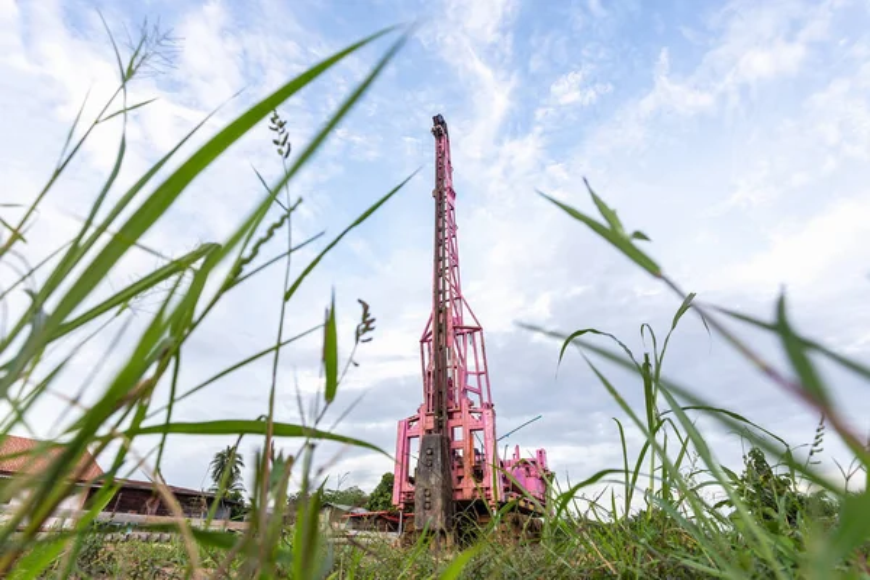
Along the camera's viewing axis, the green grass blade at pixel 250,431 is 56.7 centimetres out.
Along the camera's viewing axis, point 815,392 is 33.1 centimetres out.
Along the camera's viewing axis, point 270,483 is 50.8 centimetres out.
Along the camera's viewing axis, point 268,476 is 50.9 centimetres out.
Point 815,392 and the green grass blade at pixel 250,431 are 39.7 centimetres apart.
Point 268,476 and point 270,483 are 0.5 centimetres apart.
